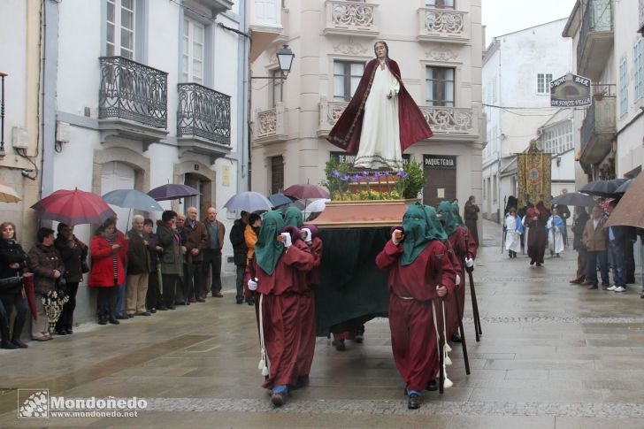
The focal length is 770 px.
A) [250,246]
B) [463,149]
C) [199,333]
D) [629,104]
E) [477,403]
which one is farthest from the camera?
[463,149]

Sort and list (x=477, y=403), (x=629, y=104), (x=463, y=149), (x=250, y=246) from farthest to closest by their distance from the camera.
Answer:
(x=463, y=149) → (x=629, y=104) → (x=250, y=246) → (x=477, y=403)

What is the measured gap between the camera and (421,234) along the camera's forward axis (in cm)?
718

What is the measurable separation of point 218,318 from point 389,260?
6510mm

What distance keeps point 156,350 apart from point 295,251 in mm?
3686

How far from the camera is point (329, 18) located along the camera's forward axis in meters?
28.3

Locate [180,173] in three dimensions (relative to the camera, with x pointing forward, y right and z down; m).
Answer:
(16.48, -3.02, -0.87)

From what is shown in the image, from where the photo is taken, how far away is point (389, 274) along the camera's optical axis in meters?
7.50

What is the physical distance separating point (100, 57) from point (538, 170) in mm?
23683

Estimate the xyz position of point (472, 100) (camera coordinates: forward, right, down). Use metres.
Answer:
(29.80, 5.83, -4.41)

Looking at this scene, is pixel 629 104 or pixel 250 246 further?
pixel 629 104

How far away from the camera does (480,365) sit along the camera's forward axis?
27.7 feet

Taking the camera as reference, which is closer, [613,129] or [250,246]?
[250,246]

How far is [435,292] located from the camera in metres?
7.11

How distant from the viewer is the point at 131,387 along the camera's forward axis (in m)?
7.88

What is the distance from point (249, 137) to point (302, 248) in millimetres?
12727

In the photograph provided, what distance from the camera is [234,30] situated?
18625mm

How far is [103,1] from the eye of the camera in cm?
1381

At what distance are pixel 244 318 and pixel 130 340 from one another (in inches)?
98.1

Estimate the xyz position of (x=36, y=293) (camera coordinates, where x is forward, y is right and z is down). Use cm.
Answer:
(1091, -403, 111)

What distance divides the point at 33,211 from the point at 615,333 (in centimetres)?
857

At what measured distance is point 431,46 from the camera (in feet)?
96.6
